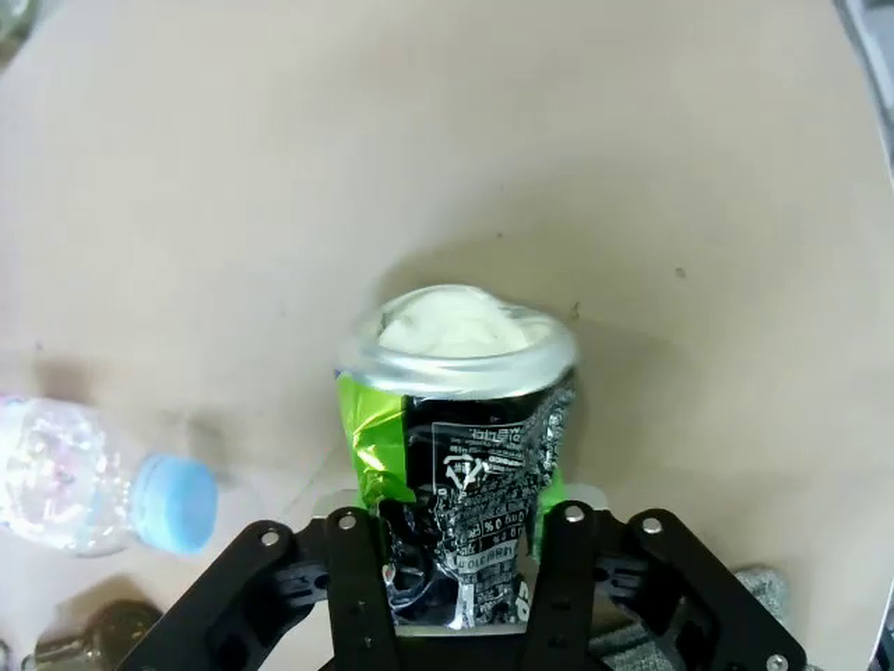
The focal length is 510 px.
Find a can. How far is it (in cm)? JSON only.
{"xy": [454, 436], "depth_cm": 10.9}
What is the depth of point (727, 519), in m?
0.169
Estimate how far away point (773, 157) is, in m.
0.123
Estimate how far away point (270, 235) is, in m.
0.139
